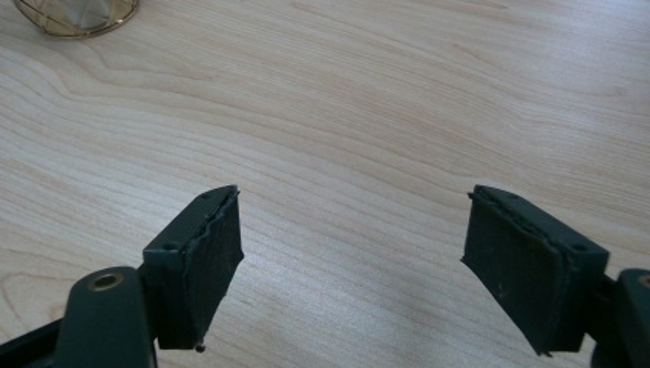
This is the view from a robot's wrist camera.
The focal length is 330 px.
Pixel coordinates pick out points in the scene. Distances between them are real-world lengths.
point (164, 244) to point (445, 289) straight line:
10.9 centimetres
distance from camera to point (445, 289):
13.3 centimetres
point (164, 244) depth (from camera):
6.5 centimetres
